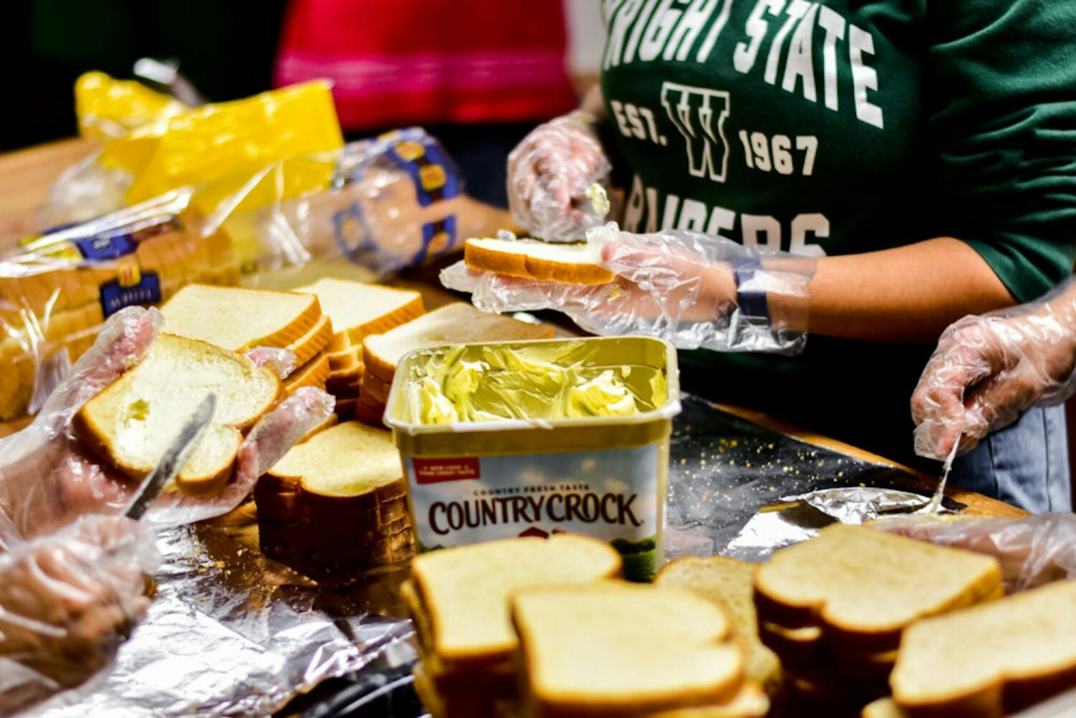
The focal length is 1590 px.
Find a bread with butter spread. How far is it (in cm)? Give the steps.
Location: (868, 584)
Opposite edges: (754, 591), (999, 578)
Size in pixels = √((999 - 754)² + (591 - 578)²) = 245 px
True size ≈ 13.0 cm
Depth = focal length · true size / size in pixels = 1590 · 13.0 / 245 = 84.4 cm
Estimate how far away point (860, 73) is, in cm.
111.6
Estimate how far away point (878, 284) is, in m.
1.110
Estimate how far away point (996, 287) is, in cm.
109.6
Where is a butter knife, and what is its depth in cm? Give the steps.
Location: (172, 458)
Opposite edges: (130, 518), (215, 394)
Size in pixels = √((215 - 130)² + (518 - 394)²) = 150 px
True size ≈ 8.7 cm
Depth = focal length · true size / size in pixels = 1590 · 8.7 / 150 = 92.2 cm
